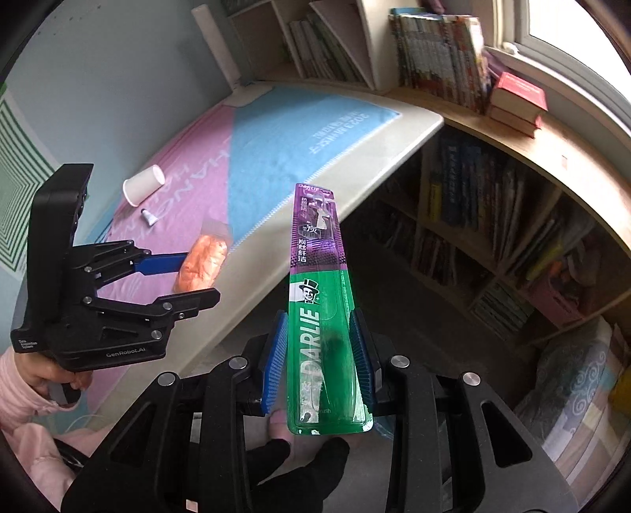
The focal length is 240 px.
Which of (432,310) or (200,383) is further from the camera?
(432,310)

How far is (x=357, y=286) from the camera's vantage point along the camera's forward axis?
3.385 feet

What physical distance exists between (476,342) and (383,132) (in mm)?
885

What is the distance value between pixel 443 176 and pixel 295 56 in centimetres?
50.5

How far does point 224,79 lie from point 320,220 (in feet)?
2.580

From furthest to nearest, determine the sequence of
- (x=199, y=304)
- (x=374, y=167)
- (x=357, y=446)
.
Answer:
(x=357, y=446) > (x=374, y=167) > (x=199, y=304)

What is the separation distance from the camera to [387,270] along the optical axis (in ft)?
3.389

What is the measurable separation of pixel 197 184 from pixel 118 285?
0.250m

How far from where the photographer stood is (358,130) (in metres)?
0.352

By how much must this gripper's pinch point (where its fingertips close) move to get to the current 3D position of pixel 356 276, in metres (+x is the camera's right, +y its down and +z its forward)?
(0.163, 0.047, 0.924)

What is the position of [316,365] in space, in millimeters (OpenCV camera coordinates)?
(-1, 55, 114)

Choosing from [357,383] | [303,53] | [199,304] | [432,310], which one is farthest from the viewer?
[432,310]

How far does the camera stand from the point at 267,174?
351mm

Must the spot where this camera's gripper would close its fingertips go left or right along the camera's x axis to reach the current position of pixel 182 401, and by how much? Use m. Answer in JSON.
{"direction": "left", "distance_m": 0.045}

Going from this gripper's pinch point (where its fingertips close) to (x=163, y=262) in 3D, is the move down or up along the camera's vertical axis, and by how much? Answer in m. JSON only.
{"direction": "up", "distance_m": 0.032}

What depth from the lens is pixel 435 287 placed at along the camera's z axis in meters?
0.931

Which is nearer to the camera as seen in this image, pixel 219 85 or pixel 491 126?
pixel 491 126

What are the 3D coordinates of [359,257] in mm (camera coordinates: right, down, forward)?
(182, 2, 1089)

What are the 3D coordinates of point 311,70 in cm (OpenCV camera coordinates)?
(-2.0, -50.5, 51.3)

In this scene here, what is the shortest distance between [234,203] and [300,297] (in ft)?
0.819

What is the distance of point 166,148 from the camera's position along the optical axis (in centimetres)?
57.2

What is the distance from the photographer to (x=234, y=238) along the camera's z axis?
0.998 ft

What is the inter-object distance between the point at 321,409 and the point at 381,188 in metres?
0.746

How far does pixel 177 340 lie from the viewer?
0.254 meters

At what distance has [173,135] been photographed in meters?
0.624

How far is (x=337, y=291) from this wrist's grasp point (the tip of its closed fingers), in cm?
2.7

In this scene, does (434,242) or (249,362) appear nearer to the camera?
(249,362)
